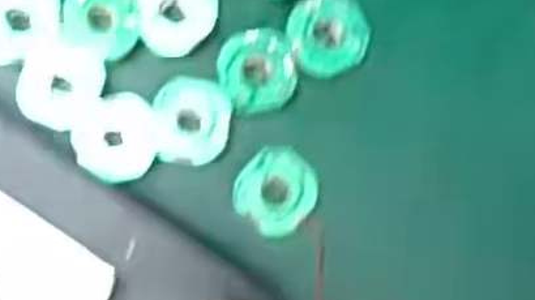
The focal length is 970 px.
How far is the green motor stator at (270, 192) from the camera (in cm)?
38.9
